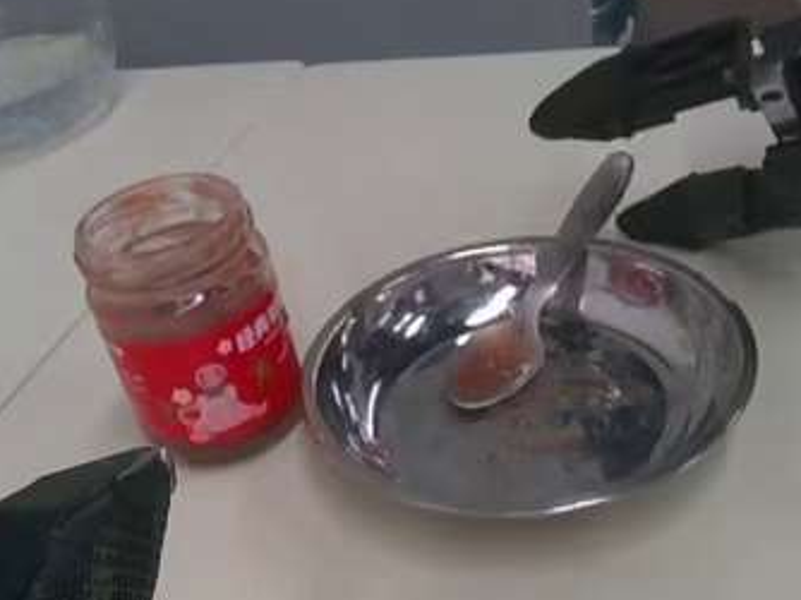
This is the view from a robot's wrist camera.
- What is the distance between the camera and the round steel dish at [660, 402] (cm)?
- 29.3 cm.
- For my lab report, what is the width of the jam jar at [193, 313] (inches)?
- 2.1 in.
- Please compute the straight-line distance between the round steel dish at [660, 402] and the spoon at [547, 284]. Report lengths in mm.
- 65 mm.
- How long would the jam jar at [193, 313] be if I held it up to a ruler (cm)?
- 8.9 cm.
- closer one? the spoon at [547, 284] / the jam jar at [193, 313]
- The jam jar.
